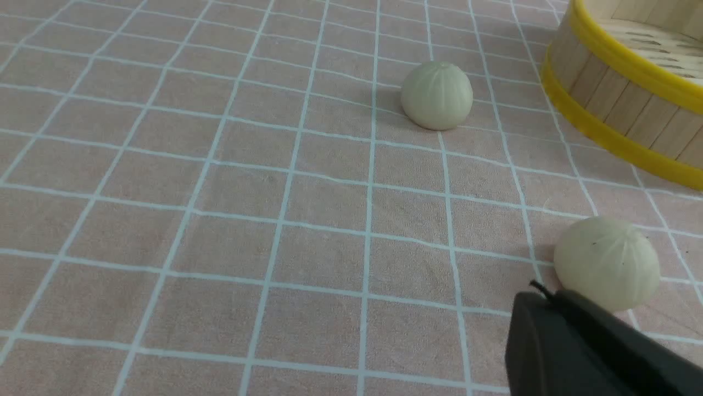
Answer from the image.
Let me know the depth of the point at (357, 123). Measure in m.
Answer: 0.348 m.
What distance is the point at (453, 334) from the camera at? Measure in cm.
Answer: 23.9 cm.
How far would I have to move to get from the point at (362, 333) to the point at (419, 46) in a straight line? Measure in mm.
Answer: 305 mm.
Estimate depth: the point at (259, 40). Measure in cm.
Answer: 40.4 cm.
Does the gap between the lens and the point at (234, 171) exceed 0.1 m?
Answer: Yep.
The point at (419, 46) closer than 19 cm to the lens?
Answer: Nope.
